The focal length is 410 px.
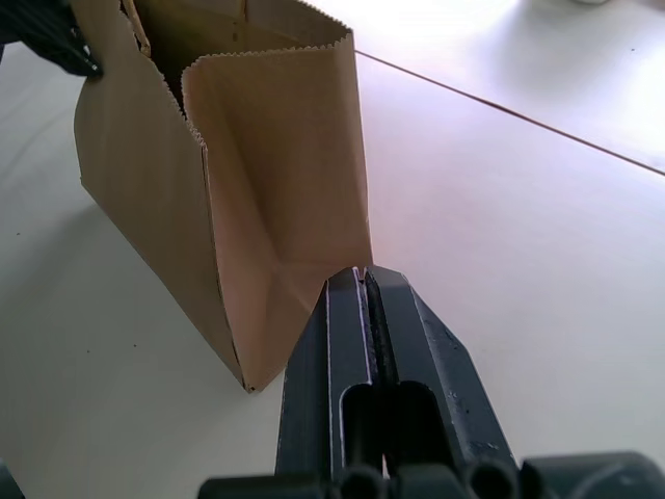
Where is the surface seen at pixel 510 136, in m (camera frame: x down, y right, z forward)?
(-0.084, 0.132, 0.298)

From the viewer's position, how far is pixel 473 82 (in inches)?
13.06

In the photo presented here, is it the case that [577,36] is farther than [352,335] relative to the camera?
Yes

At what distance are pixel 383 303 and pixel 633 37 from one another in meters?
0.417

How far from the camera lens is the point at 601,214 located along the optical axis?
0.843 feet

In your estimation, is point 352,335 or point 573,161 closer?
point 352,335

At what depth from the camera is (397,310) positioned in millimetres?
71

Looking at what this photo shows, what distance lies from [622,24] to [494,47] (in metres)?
0.116

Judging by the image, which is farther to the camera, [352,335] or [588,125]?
[588,125]

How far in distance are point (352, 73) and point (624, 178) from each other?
0.242 meters

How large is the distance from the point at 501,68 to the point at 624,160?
124 millimetres

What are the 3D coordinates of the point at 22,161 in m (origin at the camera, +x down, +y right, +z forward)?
(-0.074, -0.248, 0.329)

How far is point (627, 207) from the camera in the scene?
258mm

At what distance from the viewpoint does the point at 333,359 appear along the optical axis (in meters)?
0.064

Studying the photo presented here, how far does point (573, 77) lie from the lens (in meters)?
0.327

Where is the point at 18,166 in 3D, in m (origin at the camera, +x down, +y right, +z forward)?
(-0.069, -0.249, 0.326)

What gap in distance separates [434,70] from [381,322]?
32.9cm

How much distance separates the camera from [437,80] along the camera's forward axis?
33.5cm

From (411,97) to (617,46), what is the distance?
184 mm

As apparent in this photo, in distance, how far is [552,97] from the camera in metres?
0.316

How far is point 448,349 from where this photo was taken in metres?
0.066
